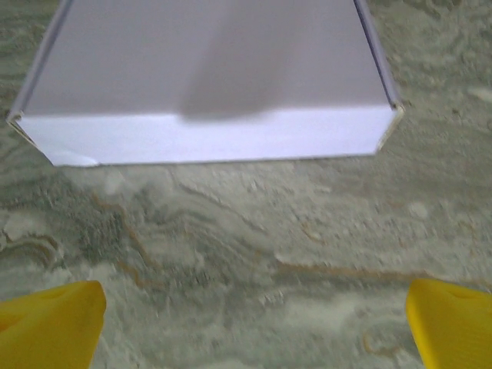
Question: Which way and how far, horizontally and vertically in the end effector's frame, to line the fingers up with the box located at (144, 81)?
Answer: 6.0 cm to the left, 5.2 cm up

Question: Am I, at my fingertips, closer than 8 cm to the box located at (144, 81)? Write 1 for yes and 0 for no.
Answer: 0

